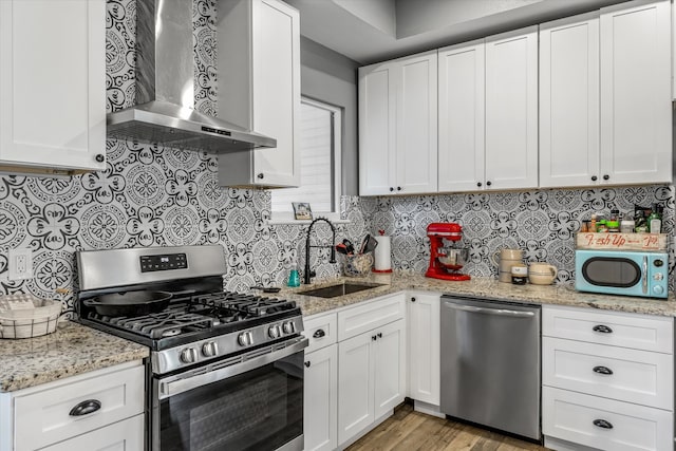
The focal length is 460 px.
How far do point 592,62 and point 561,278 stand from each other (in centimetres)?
136

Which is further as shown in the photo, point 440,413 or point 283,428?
point 440,413

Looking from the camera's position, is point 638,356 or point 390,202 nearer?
point 638,356

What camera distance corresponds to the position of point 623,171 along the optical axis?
2.62 m

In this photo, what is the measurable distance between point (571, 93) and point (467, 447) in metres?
2.17

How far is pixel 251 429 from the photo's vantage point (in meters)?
1.84

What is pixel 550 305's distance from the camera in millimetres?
2561

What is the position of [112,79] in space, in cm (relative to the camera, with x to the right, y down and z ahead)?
(-101, -66, 207)

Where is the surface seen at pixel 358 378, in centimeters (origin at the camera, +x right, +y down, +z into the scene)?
(12, 87, 262)

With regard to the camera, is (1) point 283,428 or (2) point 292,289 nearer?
(1) point 283,428

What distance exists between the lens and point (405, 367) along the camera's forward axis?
3068 millimetres

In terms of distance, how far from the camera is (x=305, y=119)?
3449mm

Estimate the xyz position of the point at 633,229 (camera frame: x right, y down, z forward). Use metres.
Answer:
(1.76, 0.03, 2.74)

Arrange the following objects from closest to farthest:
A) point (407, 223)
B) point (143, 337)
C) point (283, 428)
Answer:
point (143, 337) < point (283, 428) < point (407, 223)

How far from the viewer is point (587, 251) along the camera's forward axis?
8.77 feet

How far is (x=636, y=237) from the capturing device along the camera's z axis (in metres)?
2.59

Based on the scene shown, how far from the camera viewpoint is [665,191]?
2.72 m

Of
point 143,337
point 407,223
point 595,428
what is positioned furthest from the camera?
point 407,223

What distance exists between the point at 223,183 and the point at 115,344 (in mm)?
1177

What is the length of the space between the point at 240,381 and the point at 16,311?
0.82 meters

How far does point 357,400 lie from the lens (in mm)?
2613

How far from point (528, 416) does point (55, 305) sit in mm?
2439

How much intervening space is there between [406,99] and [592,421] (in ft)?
7.74
